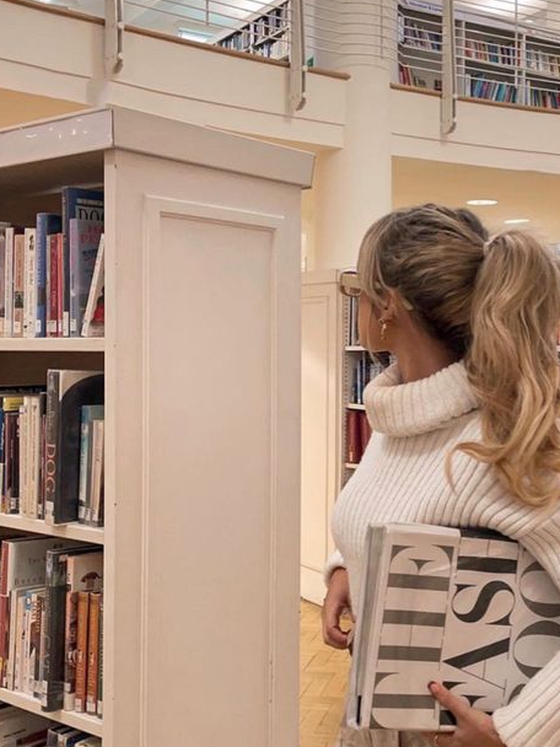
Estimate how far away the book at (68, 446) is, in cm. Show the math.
Edge pixels: (76, 370), (71, 522)
Physical size ≈ 29.3 cm
Size in pixels = √((76 - 71)² + (522 - 370)²) = 152 px
Focal length ≈ 1060 px
Distance = focal length × physical size / size in pixels = 1060 × 29.3 / 152 = 204.3 cm
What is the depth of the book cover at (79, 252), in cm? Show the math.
Edge pixels: (79, 187), (79, 336)
Physical size ≈ 28.7 cm
Size in pixels = 336 - 187 = 149 px
Distance = focal length × physical size / size in pixels = 1060 × 28.7 / 149 = 204.2 cm
